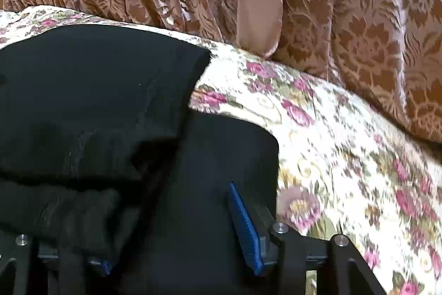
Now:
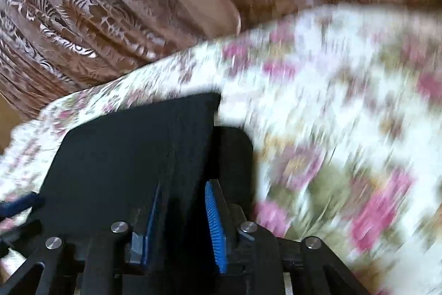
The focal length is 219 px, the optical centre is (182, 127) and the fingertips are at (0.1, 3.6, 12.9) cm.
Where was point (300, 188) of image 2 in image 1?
[302, 228]
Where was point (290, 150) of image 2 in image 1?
[296, 187]
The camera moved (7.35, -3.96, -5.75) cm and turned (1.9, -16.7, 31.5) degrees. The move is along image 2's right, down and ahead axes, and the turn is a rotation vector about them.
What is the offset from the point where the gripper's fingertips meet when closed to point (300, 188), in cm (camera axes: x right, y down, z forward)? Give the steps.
Match in image 1: (302, 228)
Lens distortion: too large to triangulate
Estimated depth: about 17.4 cm
Right of the camera: about 10.9 cm
Down from the camera: about 5.7 cm
From the fingertips = (right, down, depth) - fingertips = (10.9, 5.7, 17.4) - (0.1, 3.6, 12.9) = (10.8, 2.1, 4.5) cm
Between the fingers? no
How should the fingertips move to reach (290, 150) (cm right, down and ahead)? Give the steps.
Match in image 1: (296, 187)
Lens distortion: too large to triangulate
Estimated depth: about 21.1 cm
Right of the camera: about 11.4 cm
Down from the camera: about 2.4 cm
From the fingertips = (right, down, depth) - fingertips = (11.4, 2.4, 21.1) - (0.1, 3.6, 12.9) = (11.3, -1.2, 8.2) cm
Between the fingers? no
